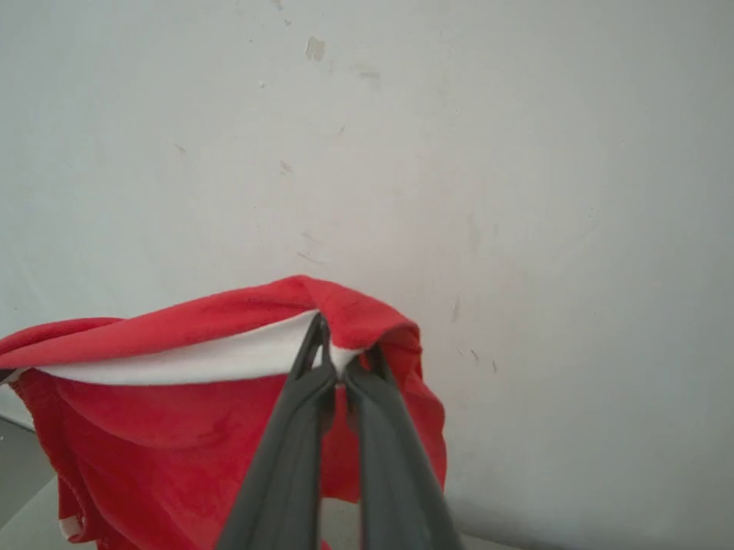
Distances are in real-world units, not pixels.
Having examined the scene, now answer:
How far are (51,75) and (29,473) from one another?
1.393 meters

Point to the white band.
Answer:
(183, 364)

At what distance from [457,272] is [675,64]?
7.57 inches

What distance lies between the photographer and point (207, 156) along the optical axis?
1.172ft

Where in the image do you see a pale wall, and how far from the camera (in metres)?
[543, 192], 0.277 metres

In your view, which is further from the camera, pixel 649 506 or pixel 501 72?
pixel 649 506

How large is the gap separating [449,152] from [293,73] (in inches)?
5.31

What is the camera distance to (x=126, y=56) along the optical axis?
1.077 feet

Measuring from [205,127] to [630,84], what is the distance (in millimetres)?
328

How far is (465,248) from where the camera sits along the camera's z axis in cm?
31.9

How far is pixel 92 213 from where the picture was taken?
463 millimetres

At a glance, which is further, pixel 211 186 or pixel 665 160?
pixel 211 186

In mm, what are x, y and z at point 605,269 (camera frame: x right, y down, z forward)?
(178, -4, 291)

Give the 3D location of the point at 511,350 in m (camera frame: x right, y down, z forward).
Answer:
(0.133, 0.070, 0.358)

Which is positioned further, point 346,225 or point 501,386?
point 501,386

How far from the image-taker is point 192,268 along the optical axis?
452mm

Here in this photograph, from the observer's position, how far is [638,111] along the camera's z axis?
23.4 centimetres

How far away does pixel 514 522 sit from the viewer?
0.497m

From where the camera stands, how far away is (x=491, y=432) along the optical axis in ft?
1.397
